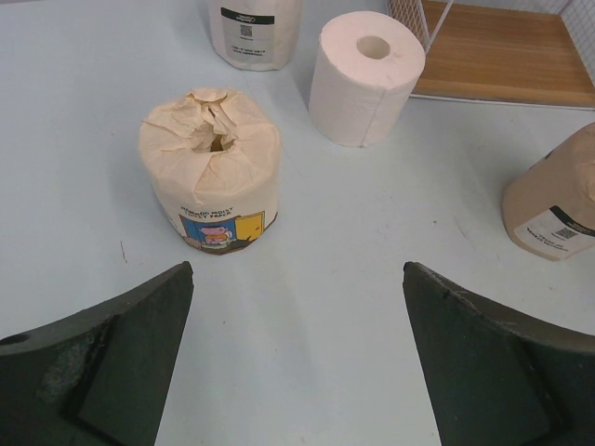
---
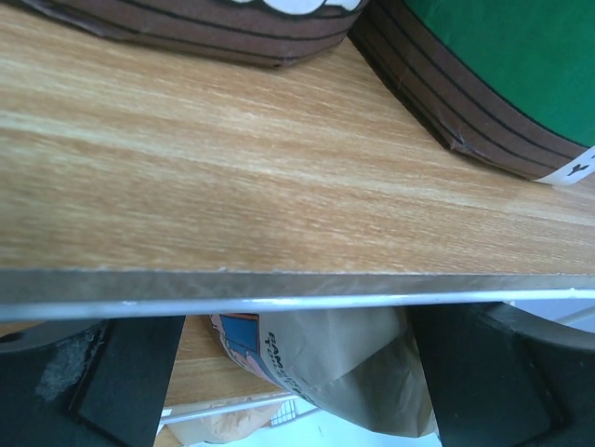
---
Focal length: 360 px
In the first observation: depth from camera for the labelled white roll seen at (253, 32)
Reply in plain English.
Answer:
It's roughly 16.5 inches from the lens.
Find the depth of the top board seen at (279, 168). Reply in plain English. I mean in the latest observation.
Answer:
Maybe 2.6 inches.
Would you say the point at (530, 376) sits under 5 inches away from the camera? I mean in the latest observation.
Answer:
yes
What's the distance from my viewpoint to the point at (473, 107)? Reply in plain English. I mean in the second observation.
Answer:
It's 3.7 inches away.
